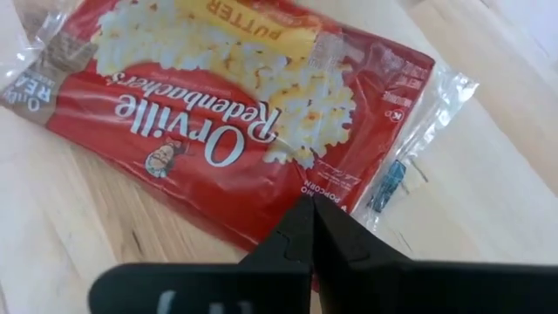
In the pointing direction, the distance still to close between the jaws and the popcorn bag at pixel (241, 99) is 0.024 m.
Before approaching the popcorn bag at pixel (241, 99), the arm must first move 0.028 m to the left and 0.036 m up.
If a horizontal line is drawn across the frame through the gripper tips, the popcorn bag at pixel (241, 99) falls above it.
